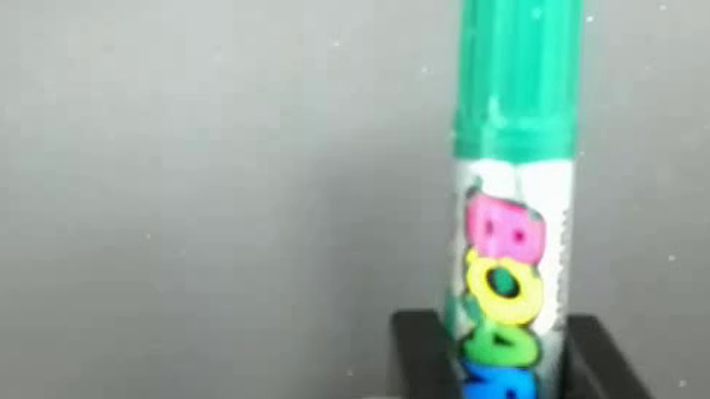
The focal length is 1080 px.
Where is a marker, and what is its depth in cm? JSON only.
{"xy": [522, 5], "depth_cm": 14.7}
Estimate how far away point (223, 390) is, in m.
0.24
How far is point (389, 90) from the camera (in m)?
0.25
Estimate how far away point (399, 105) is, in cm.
24.7
